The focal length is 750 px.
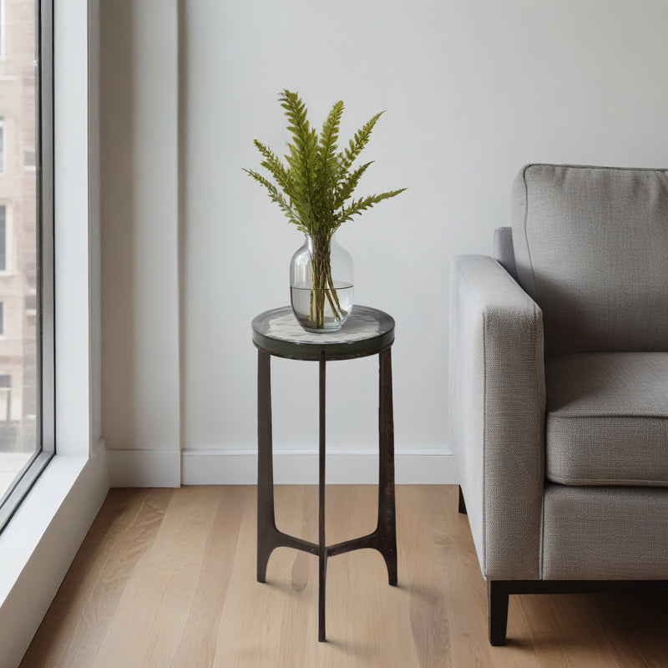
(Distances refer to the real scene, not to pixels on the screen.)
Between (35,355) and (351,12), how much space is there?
4.18 ft

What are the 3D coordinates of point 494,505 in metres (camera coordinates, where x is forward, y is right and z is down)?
(1.46, 0.31, 0.33)

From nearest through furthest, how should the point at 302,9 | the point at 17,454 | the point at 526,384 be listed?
the point at 526,384 < the point at 17,454 < the point at 302,9

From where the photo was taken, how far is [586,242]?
1.86 metres

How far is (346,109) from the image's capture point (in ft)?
7.10

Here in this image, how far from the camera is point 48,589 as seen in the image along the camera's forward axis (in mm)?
1640

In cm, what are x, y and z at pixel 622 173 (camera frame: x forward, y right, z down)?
(195, 75, -42)

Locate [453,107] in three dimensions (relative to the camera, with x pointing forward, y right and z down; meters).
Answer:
(2.18, 0.35, -0.66)

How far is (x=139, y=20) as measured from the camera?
209 cm

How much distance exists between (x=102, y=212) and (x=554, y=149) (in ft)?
4.34

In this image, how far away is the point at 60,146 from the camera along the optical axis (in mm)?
1939

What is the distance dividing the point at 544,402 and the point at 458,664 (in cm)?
54

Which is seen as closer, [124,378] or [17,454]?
[17,454]

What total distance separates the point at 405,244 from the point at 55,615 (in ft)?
4.42

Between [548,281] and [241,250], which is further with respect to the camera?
[241,250]

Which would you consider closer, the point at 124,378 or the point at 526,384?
the point at 526,384

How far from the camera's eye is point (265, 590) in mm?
1740

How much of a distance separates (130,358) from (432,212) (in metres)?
1.00

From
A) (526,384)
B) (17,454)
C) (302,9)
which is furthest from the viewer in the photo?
(302,9)

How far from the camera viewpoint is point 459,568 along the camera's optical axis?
184 centimetres

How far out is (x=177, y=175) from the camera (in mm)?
2170

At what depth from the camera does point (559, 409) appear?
57.2 inches

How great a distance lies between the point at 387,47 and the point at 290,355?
1098mm
